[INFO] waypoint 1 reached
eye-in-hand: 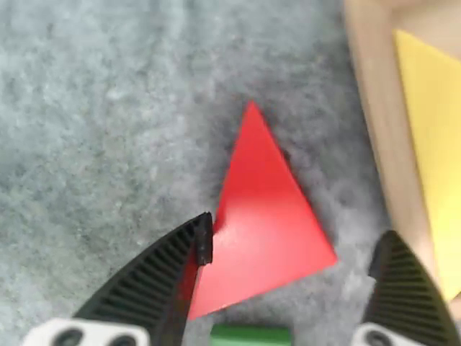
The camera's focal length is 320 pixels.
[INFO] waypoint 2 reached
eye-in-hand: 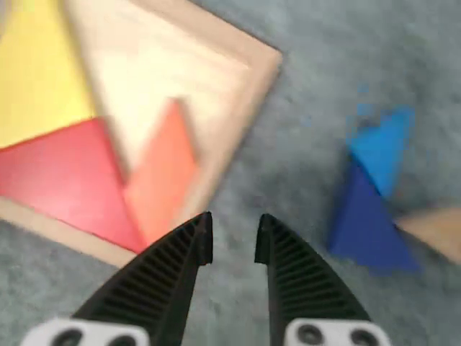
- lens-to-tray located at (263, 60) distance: 5.8 in
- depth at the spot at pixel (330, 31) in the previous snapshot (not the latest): 4.0 in
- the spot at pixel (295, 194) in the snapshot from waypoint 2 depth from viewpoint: 6.5 in
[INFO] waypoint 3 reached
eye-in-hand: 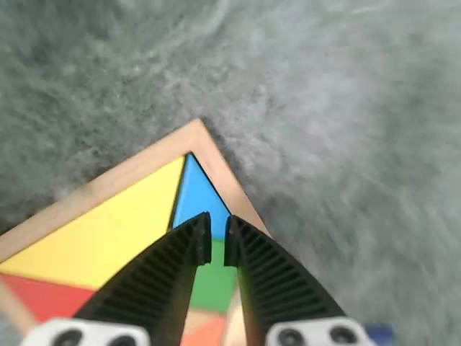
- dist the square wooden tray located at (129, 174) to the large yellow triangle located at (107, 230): 1.1 in
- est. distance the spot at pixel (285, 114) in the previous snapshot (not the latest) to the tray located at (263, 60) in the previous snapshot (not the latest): 1.1 in
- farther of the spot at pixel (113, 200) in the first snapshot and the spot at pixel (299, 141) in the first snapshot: The spot at pixel (113, 200) in the first snapshot
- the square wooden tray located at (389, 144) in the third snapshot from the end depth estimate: 4.2 in
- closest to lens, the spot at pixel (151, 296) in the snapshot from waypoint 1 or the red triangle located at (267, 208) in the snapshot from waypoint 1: The spot at pixel (151, 296) in the snapshot from waypoint 1
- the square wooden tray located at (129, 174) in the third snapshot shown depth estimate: 5.5 in
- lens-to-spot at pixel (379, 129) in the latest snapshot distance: 6.0 in
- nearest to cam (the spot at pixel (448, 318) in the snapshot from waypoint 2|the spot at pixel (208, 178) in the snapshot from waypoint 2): The spot at pixel (208, 178) in the snapshot from waypoint 2
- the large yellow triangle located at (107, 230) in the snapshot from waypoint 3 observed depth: 5.7 in
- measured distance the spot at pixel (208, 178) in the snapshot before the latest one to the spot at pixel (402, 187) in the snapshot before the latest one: 3.9 in
